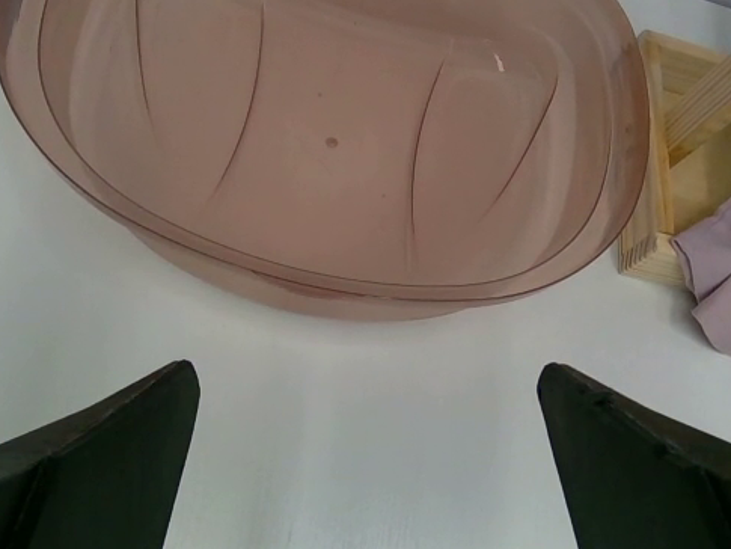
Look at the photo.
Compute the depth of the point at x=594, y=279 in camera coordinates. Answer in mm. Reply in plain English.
Its depth is about 486mm.
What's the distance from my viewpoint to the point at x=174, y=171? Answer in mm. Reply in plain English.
441mm or so.
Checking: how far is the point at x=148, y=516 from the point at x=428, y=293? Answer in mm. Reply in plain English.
They're about 223mm apart.
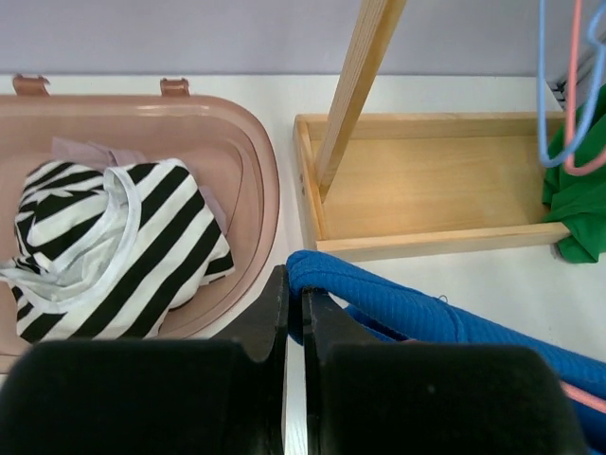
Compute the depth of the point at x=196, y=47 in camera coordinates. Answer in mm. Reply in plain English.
Its depth is about 616mm.
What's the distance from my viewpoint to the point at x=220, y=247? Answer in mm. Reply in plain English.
443mm or so.
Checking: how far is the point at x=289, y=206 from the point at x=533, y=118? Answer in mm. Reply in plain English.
They're about 474mm apart.
